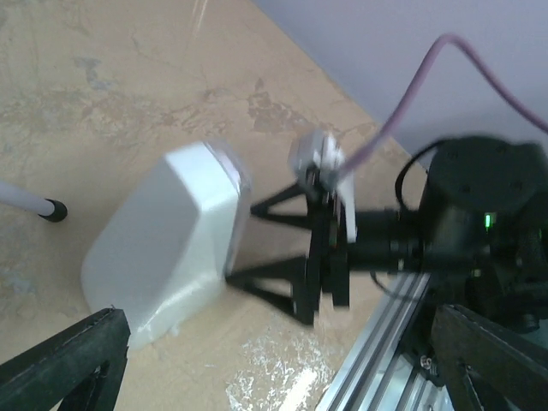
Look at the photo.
Depth estimate for the small green light, please.
Approximately 7.4 in
quick check: the surface at x=141, y=144 or the surface at x=513, y=255 closer to cam?
The surface at x=513, y=255
The surface at x=211, y=152 — depth?
Approximately 7.0 in
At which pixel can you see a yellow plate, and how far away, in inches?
Not in the image
